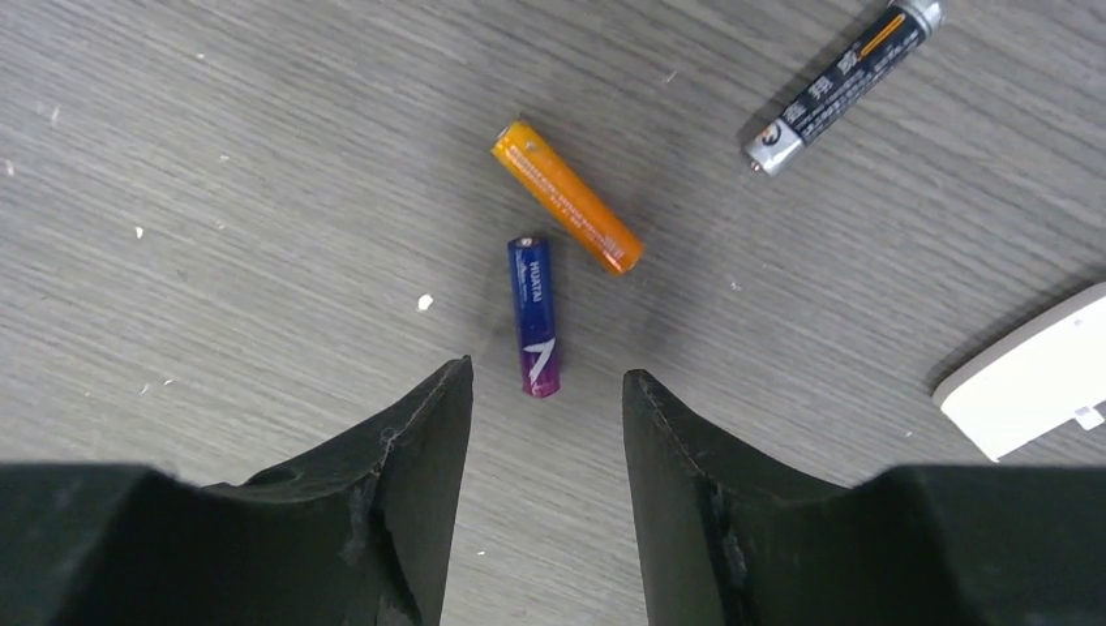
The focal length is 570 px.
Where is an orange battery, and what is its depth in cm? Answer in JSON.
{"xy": [523, 153], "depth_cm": 12.5}
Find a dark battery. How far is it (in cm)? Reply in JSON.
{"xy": [865, 51], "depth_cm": 11.2}
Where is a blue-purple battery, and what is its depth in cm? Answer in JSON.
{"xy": [527, 251], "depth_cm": 13.6}
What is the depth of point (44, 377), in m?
0.18
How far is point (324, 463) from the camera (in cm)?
8.2
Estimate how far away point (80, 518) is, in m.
0.03
